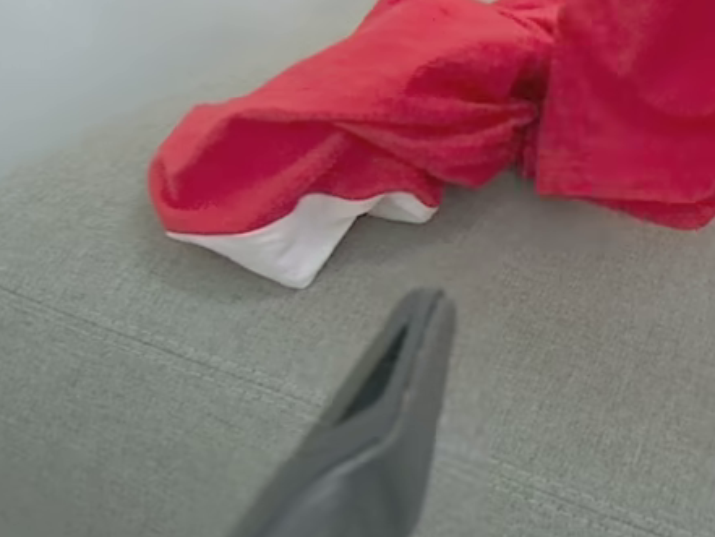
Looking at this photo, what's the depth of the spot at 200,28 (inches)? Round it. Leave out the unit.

34

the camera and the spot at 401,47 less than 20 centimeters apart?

No

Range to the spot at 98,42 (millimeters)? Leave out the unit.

760

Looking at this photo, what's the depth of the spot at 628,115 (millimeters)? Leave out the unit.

301

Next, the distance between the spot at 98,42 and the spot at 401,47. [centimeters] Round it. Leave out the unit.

49

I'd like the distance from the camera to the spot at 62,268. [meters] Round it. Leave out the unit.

0.39

